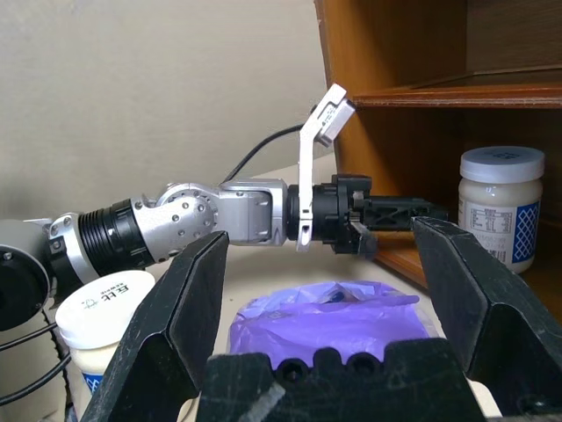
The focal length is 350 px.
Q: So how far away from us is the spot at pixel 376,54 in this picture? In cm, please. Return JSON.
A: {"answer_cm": 32.1}
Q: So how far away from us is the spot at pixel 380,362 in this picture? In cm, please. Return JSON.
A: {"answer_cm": 6.1}
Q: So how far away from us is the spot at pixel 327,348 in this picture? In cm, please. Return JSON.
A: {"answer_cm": 6.5}
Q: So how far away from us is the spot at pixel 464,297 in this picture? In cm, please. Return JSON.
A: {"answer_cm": 7.5}
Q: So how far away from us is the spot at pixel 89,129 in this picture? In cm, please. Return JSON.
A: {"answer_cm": 82.1}
